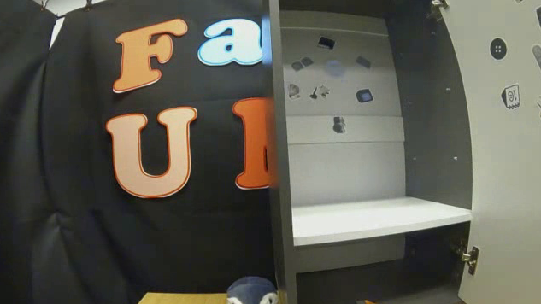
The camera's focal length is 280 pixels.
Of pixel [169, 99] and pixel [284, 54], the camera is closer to pixel [284, 54].
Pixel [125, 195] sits 83.0 cm from the camera.
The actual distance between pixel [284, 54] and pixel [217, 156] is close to 39.7 cm.
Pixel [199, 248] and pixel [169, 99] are 56.9 cm apart.
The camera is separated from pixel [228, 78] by 87.7 cm.
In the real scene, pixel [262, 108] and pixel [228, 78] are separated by 17.5 cm, point to point.
